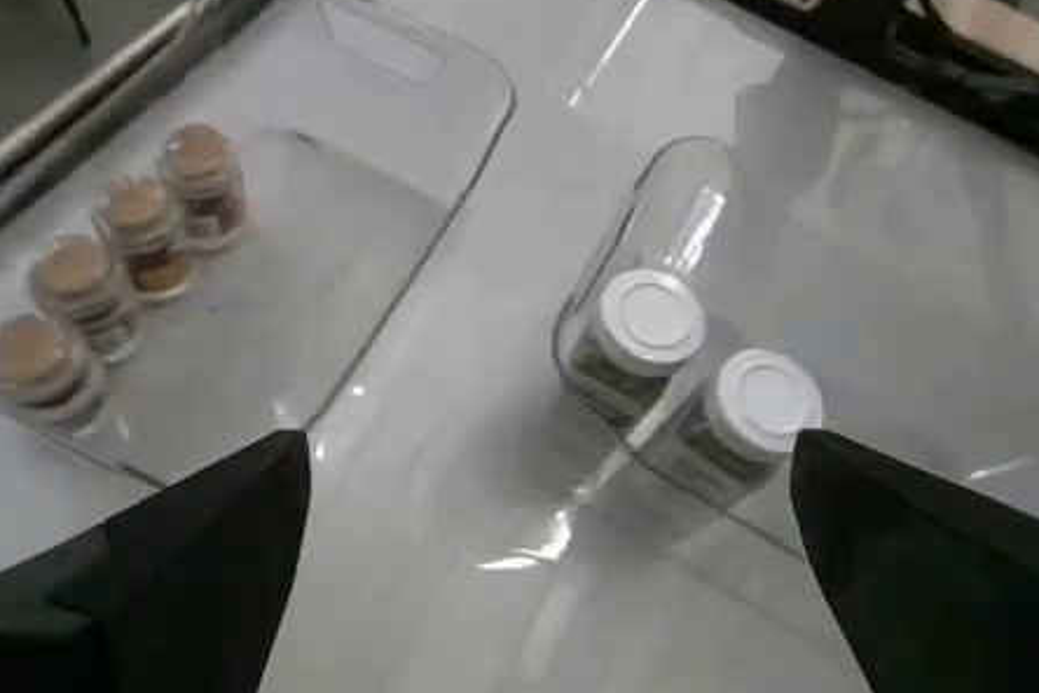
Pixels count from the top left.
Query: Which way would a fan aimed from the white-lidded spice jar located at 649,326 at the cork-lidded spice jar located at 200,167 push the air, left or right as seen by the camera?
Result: Left.
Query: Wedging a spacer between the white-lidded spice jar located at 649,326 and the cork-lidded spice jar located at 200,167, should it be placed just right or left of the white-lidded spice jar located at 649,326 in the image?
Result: Left.
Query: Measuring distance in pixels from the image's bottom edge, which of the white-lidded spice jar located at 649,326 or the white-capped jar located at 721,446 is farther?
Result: The white-lidded spice jar.
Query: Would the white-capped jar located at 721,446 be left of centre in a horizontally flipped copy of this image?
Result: Yes.
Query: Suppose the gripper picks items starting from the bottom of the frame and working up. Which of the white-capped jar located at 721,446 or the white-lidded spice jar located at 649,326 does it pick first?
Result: The white-capped jar.
